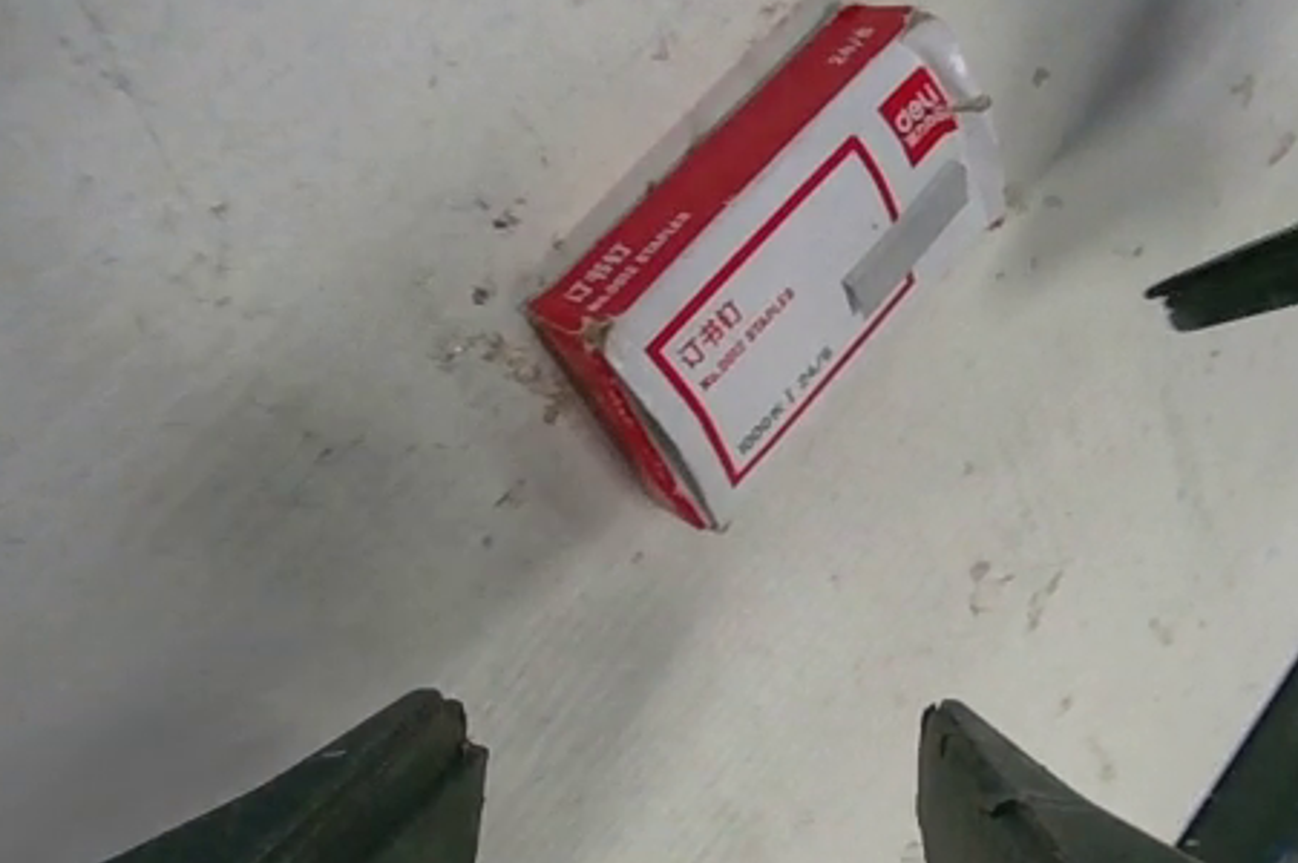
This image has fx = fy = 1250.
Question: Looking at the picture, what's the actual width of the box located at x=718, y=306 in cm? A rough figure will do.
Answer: 4

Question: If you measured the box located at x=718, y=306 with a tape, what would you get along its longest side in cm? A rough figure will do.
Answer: 7

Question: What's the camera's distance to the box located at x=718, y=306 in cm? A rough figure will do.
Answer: 16

